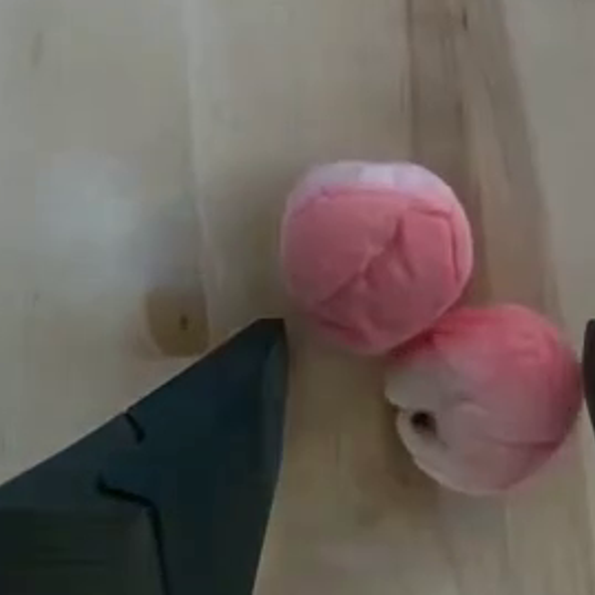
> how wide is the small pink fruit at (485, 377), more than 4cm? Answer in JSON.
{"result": false}
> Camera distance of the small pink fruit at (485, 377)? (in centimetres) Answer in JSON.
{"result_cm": 9.7}
